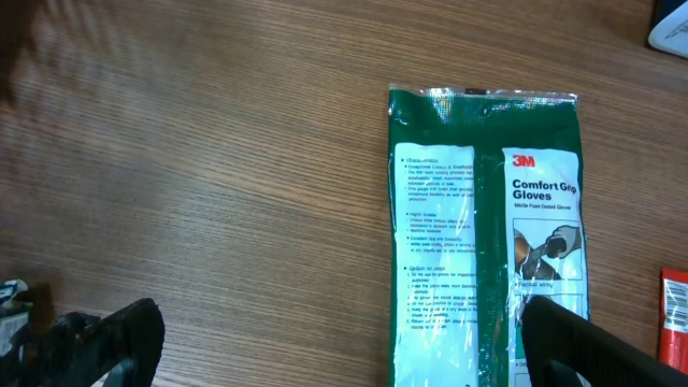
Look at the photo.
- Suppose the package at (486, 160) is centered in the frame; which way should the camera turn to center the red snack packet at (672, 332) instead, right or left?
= right
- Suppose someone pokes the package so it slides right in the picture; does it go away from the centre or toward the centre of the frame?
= away from the centre
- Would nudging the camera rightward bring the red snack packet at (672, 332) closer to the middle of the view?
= yes
